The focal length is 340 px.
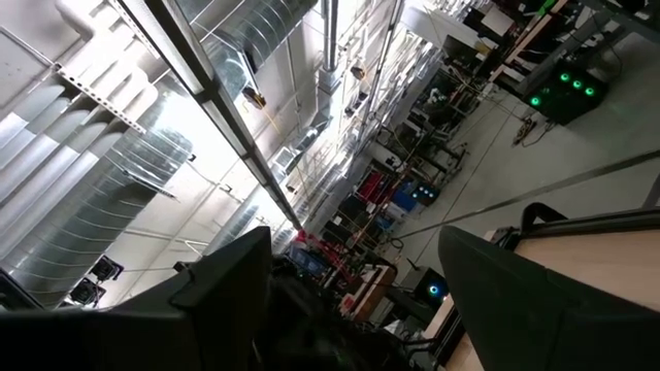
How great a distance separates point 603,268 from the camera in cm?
44.3

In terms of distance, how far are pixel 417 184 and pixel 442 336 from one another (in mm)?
5189

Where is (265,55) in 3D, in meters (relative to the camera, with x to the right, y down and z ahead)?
(-0.549, -1.115, 2.910)

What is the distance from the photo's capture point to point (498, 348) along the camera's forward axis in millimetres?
77

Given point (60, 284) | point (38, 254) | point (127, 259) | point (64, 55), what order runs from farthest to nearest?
point (127, 259) → point (60, 284) → point (38, 254) → point (64, 55)

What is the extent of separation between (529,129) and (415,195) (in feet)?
6.949

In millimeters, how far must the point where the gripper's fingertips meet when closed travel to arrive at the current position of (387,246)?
5757

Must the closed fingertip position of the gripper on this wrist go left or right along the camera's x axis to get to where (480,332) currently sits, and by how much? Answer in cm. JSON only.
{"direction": "right", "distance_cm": 2.8}

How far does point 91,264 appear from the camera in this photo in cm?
258.8

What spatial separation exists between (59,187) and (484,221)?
12.071ft

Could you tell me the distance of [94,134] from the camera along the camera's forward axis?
200.9 centimetres

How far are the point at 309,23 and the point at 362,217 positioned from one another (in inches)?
122.83

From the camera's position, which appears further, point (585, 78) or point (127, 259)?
point (127, 259)

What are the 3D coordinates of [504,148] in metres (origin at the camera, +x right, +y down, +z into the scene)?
(2.393, -0.465, 4.529)

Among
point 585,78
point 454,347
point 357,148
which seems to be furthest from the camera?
point 357,148

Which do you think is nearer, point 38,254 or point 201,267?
point 201,267

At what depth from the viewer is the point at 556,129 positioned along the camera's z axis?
3.432 metres

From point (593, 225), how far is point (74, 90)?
2304 millimetres

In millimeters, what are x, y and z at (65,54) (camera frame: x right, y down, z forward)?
(-1530, -750, 1931)

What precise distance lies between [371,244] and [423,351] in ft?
16.477

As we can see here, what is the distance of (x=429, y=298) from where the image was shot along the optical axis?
2.485 meters

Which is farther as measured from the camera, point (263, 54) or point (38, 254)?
point (263, 54)

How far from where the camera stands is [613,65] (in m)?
3.130

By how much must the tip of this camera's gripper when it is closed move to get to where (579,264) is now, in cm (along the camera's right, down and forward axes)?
(35.9, 10.1, 38.1)

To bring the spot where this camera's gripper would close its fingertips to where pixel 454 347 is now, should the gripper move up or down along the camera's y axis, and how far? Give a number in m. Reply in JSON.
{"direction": "down", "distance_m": 0.308}

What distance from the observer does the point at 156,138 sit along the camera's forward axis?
257.9cm

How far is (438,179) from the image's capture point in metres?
5.798
